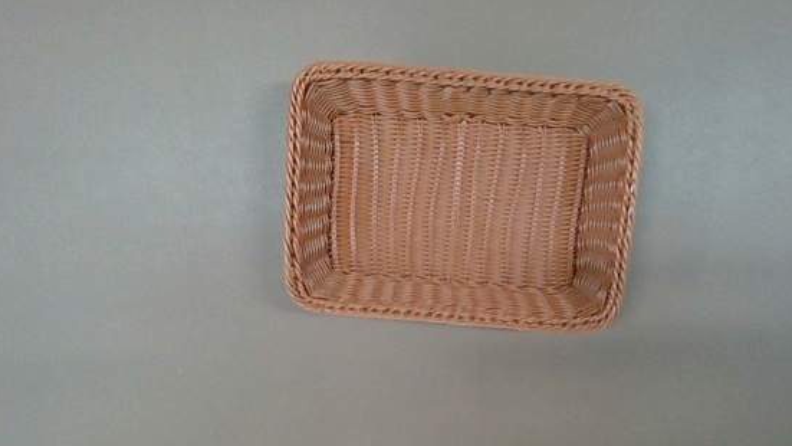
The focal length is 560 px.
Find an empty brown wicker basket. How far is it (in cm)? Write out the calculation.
Position in the image: (463, 78)
Edges: (286, 183), (634, 212)
Apparent size = sqrt((634 - 286)**2 + (212 - 183)**2) = 349 px
Actual size ~ 34.4 cm
Depth = focal length * actual size / apparent size = 560 * 34.4 / 349 = 55.2 cm
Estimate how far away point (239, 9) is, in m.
0.580
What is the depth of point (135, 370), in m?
0.644
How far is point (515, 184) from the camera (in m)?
0.603
